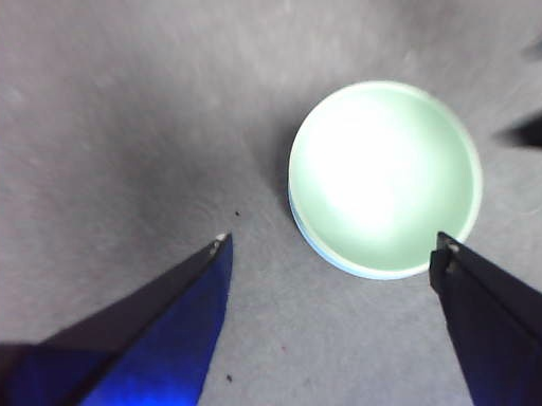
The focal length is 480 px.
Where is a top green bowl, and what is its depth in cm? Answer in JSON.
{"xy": [385, 170], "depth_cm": 41.2}
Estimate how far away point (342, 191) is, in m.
0.40
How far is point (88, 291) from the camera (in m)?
0.35
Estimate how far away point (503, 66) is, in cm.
49.5
